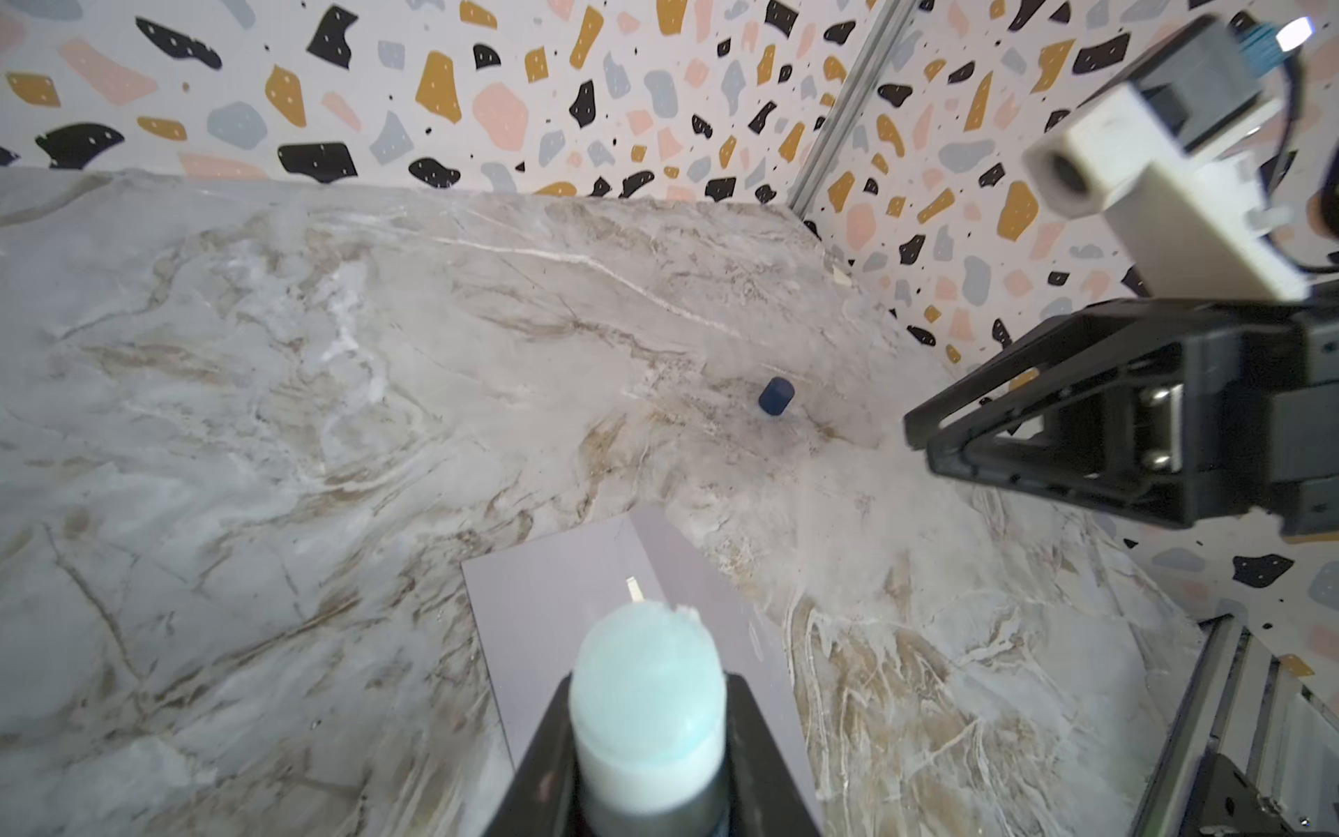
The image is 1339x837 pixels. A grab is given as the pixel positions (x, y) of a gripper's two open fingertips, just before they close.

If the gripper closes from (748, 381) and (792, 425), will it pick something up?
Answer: Yes

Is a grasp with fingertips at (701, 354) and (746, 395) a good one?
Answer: No

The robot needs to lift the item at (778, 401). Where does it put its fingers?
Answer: [[752, 386], [792, 416]]

